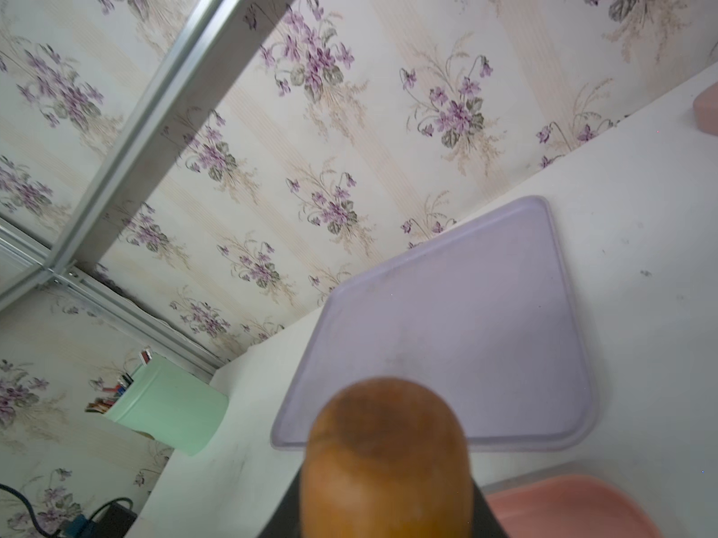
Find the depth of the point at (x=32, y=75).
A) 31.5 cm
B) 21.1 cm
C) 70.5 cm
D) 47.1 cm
D
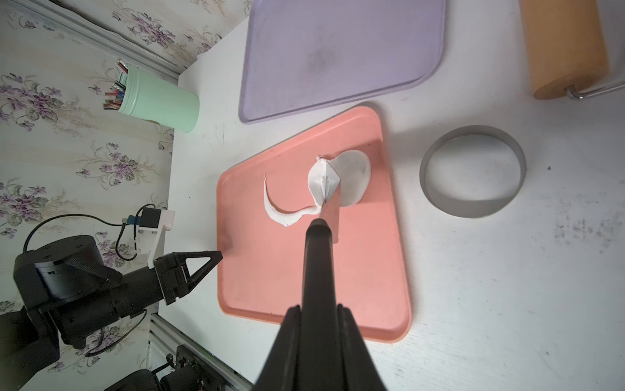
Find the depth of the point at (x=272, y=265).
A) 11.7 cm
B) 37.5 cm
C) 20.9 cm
B
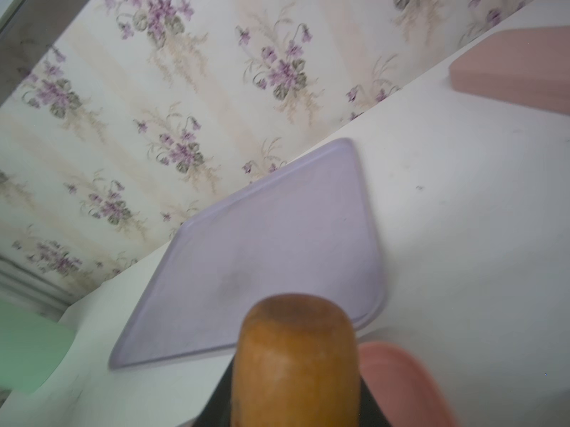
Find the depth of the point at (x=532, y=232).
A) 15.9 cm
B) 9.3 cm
A
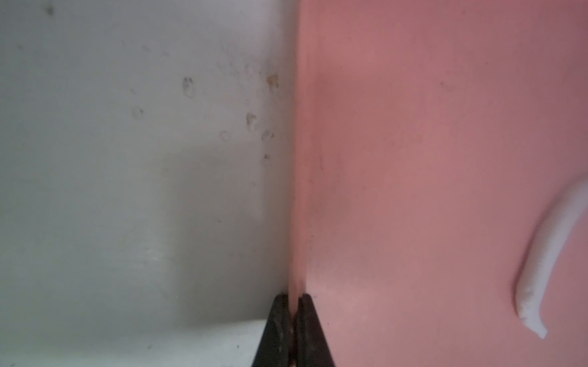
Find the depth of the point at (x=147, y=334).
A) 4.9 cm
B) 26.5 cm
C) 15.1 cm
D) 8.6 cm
D
